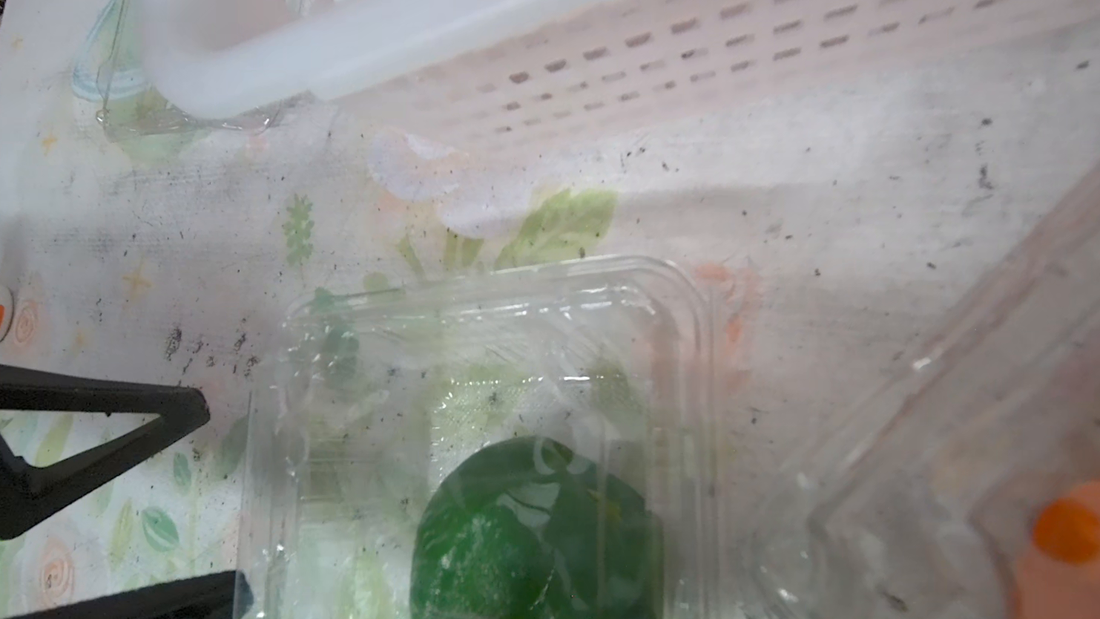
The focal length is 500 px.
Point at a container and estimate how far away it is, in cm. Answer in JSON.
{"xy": [505, 28], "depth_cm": 9.1}
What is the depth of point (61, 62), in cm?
37.7
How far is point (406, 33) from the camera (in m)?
0.10
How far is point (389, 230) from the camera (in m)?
0.22
